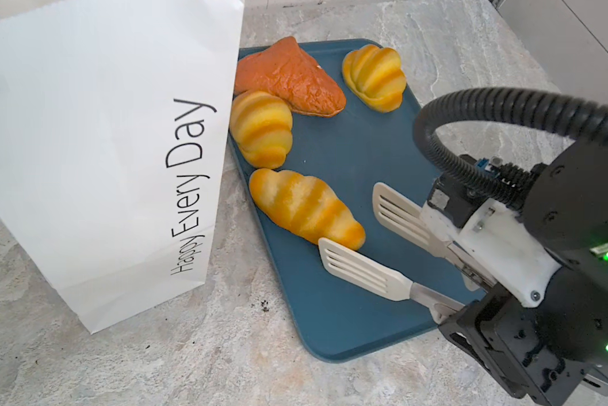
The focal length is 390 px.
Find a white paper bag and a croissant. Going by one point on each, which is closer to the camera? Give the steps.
White paper bag: at (56, 28), depth: about 11.8 cm
Croissant: at (298, 201), depth: about 38.2 cm
Compare the depths: 11.8 < 38.2
Closer: white paper bag
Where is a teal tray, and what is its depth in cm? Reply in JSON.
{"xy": [355, 148], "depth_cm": 48.1}
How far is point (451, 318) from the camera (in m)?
0.308
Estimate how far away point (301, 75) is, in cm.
45.2
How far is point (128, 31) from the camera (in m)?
0.129
